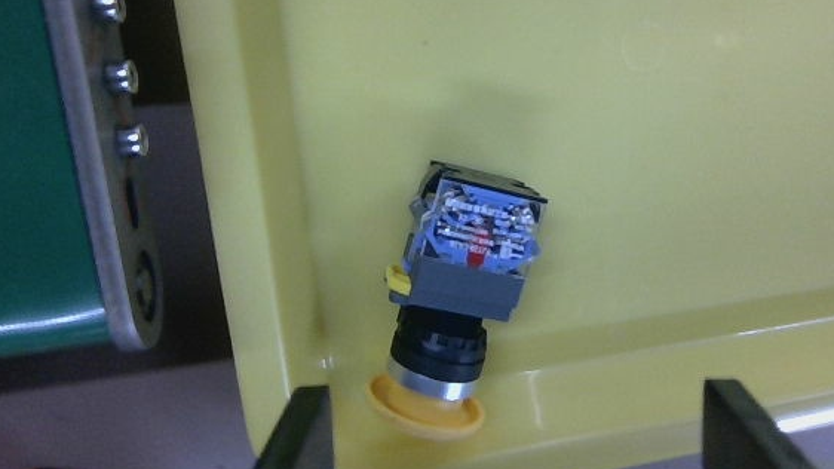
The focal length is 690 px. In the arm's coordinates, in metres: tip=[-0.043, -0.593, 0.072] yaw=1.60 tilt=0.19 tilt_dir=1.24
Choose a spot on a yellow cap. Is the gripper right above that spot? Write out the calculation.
Yellow cap: at (428, 417)
Going straight down, the gripper lands at: (476, 330)
Offset right in the image ≈ -0.013 m
Offset up in the image ≈ -0.037 m
Image right, in the arm's axes = (cos(yaw), sin(yaw)) = (cos(1.60), sin(1.60)) = (-0.029, 1.000)
Image up, in the arm's axes = (-sin(yaw), cos(yaw)) = (-1.000, -0.029)
Move = offset right * image right + offset up * image up = -0.013 * (-0.029, 1.000) + (-0.037) * (-1.000, -0.029) = (0.037, -0.012) m
Goal = tip + move = (-0.043, -0.593) + (0.037, -0.012) = (-0.006, -0.605) m
Distance to move = sqrt(0.037^2 + (-0.012)^2) = 0.039 m
Lined up (within 0.02 m)? 0.039 >= 0.02, so no
